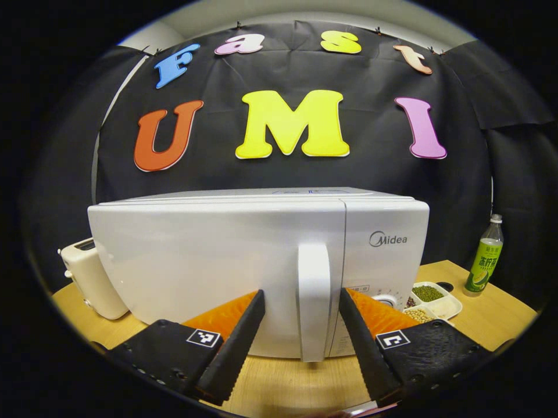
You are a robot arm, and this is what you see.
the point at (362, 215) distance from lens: 114mm
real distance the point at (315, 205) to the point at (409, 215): 70mm
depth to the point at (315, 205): 118mm
